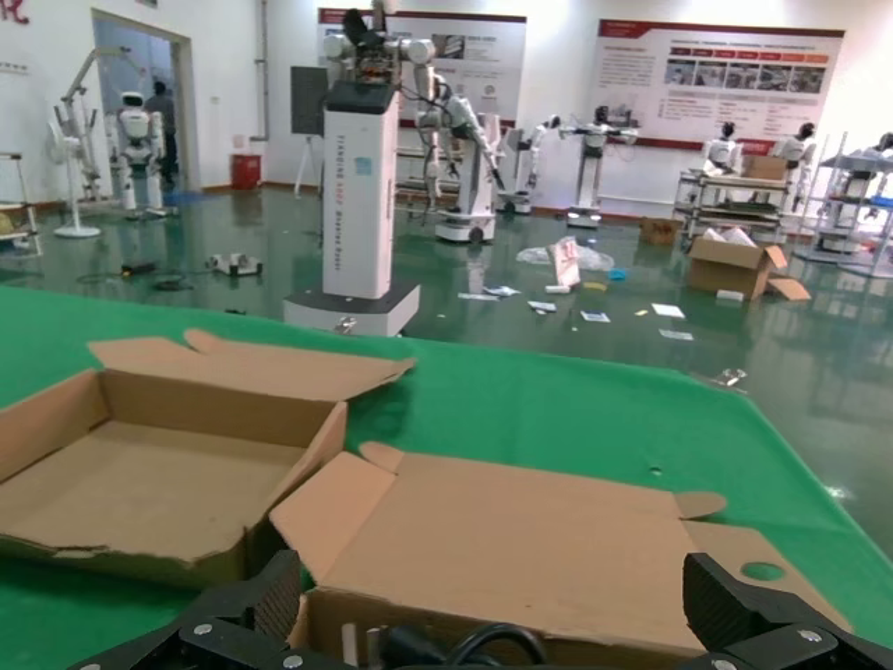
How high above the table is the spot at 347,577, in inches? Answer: 2.2 in
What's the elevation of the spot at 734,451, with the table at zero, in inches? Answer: 0.0 in
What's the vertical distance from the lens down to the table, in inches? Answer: 11.4 in
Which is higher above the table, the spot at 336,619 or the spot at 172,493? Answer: The spot at 336,619
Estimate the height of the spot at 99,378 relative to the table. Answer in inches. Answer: 1.7 in
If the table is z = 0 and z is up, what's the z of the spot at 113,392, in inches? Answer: 1.1 in
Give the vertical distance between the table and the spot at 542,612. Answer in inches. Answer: 2.2 in
